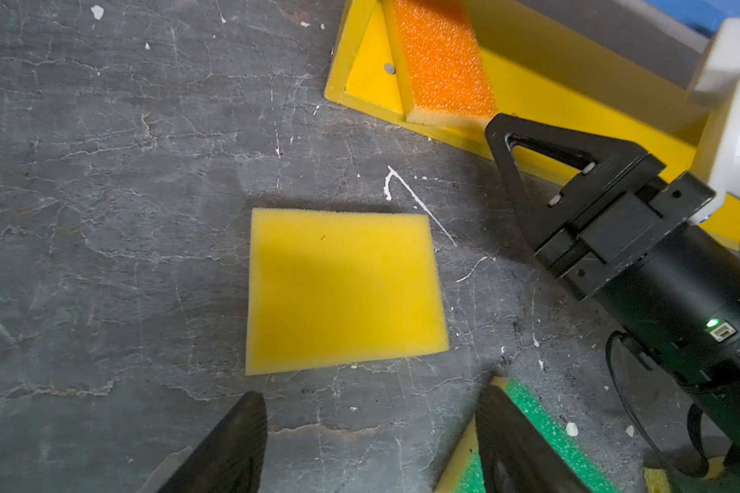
the yellow sponge at pixel (345, 298) est. width = 9.7 centimetres
more remote of the orange sponge at pixel (443, 83) and the yellow sponge at pixel (345, 298) = The orange sponge
dist the orange sponge at pixel (443, 83) to the yellow sponge at pixel (345, 298) = 16.3 centimetres
